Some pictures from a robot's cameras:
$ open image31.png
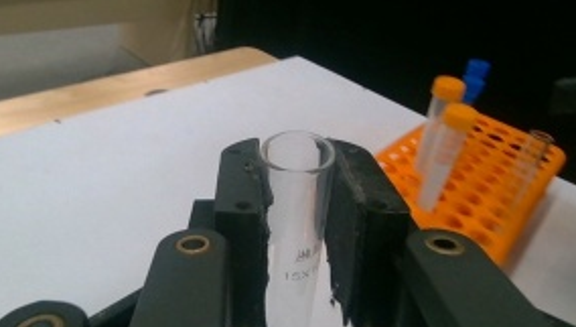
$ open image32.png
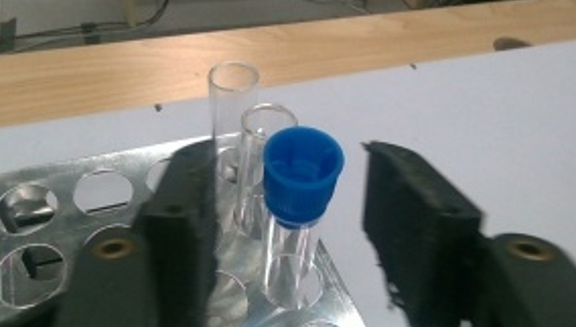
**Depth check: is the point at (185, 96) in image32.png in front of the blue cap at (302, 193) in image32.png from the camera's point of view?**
No.

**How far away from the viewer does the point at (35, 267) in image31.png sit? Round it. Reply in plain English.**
I'd say 0.28 meters.

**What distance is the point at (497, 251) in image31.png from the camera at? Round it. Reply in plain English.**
I'd say 0.32 meters.

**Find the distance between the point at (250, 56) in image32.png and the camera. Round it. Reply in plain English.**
0.36 meters from the camera.

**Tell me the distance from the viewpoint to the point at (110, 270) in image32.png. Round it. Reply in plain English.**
It's about 0.07 meters away.

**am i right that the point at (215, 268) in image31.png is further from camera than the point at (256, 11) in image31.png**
No.

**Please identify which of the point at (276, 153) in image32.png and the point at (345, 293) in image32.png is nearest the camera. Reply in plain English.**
The point at (276, 153) in image32.png, I think.

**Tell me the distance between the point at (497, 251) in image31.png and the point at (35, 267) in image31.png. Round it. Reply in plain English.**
Roughly 0.32 meters.

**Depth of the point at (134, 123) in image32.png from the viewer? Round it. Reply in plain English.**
Close to 0.26 meters.

